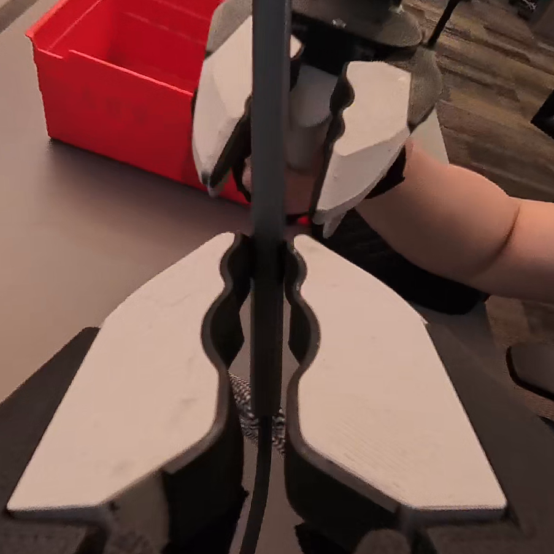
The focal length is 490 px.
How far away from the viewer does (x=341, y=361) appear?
0.087 meters

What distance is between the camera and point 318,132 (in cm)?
23.3

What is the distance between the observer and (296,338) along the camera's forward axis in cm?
10.6

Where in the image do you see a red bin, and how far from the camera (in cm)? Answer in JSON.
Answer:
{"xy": [119, 75], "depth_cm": 39.9}

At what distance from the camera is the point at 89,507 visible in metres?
0.064

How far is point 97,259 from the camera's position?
0.399 meters

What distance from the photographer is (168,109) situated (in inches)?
16.44

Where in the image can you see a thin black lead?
[254, 508]

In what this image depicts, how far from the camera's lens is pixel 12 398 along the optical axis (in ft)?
0.259

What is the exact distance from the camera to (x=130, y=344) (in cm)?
9.0

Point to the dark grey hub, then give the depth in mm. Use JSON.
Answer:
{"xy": [269, 93], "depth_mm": 117}
